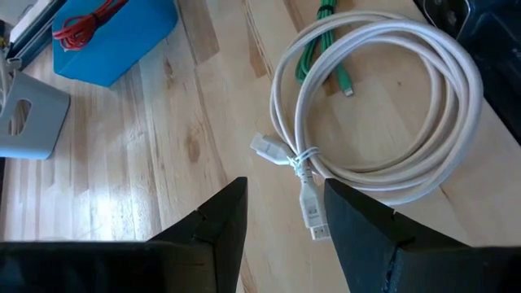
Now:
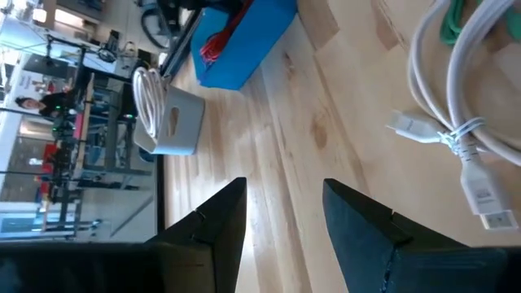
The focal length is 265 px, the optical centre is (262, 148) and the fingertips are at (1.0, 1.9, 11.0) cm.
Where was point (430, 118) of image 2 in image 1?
[283, 143]
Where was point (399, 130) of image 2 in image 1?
[259, 151]
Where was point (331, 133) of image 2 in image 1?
[204, 149]
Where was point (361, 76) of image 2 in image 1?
[233, 98]
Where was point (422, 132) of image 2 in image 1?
[276, 155]
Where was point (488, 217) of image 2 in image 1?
[314, 230]
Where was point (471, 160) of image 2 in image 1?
[307, 182]
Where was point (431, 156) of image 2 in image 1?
[281, 177]
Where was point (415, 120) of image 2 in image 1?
[272, 144]
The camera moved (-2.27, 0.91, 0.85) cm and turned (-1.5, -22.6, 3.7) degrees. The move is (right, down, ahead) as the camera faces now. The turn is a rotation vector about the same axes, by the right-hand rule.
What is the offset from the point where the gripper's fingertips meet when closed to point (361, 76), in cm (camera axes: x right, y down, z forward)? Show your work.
Same point in image 1: (233, 98)
Lens distortion: small
Without the rotation = (233, 98) rotated by (1.5, 22.6, -3.7) degrees = (336, 87)
Parallax in x = 336 − 361 = -25 px
Pixels from centre = 336 − 262 = 74 px
Depth = (focal length × move right − pixels from centre × move ahead) ÷ parallax = (265 × (-2.27) − 74 × 0.85) ÷ (-25) = (-601.55 − 62.9) ÷ (-25) = -664.45 ÷ (-25) = 26.6 cm
Right of the camera ≈ 10.0 cm
Down from the camera ≈ -7.4 cm
Offset = (right, down, depth) − fingertips = (10.0, -7.4, 26.6) − (1.0, 1.9, 11.0) = (9.0, -9.3, 15.6) cm
Between the fingers? no
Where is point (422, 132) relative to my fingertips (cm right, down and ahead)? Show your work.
Same point in image 1: (276, 155)
Lens distortion: small
Without the rotation = (276, 155) rotated by (1.5, 22.6, -3.7) degrees = (389, 144)
Parallax in x = 389 − 422 = -33 px
Pixels from centre = 389 − 262 = 127 px
Depth = (focal length × move right − pixels from centre × move ahead) ÷ parallax = (265 × (-2.27) − 127 × 0.85) ÷ (-33) = (-601.55 − 107.95) ÷ (-33) = -709.5 ÷ (-33) = 21.5 cm
Right of the camera ≈ 13.1 cm
Down from the camera ≈ -1.4 cm
Offset = (right, down, depth) − fingertips = (13.1, -1.4, 21.5) − (1.0, 1.9, 11.0) = (12.1, -3.3, 10.5) cm
Between the fingers? no
